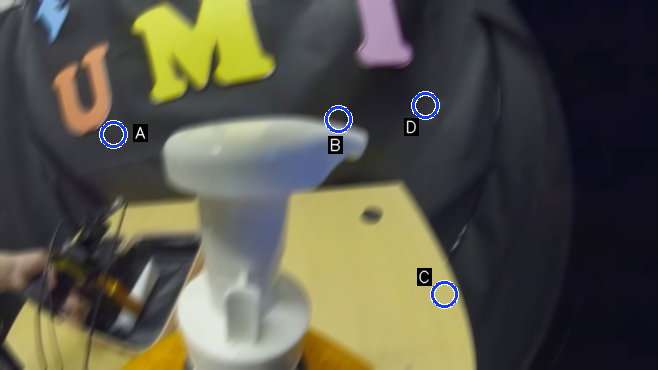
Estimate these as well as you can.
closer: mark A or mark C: Mark C
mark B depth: 74.8 cm
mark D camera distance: 74.6 cm
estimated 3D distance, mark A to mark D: 94.8 cm
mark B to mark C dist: 53.5 cm
